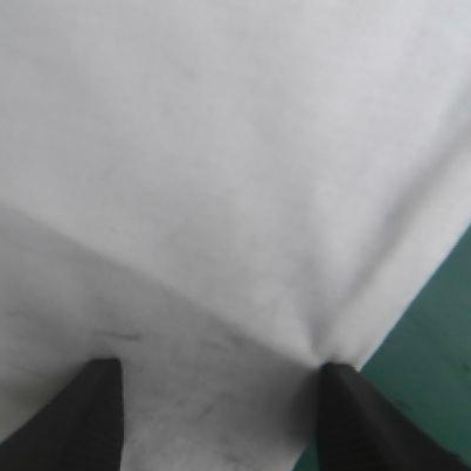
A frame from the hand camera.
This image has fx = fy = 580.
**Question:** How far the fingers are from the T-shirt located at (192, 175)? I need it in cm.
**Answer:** From the end effector fingertips to the T-shirt located at (192, 175) it is 5.2 cm.

